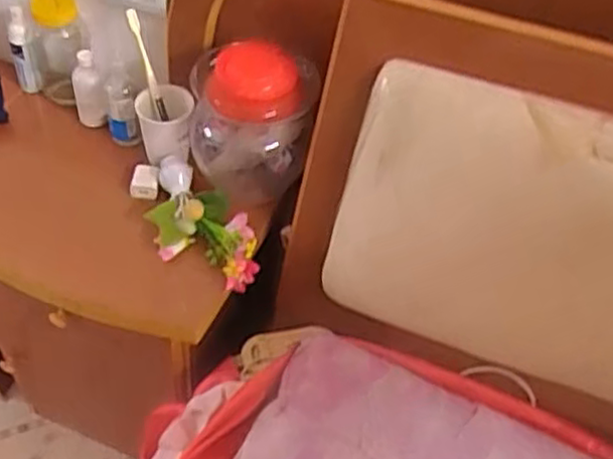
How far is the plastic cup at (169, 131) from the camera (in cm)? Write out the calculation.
Edge pixels: (159, 85), (159, 164)
Real span ≈ 9.9 cm
Apparent span = 164 - 85 = 79 px
Focal length ≈ 720 px
Depth = focal length × real span / apparent span = 720 × 9.9 / 79 = 90.2 cm
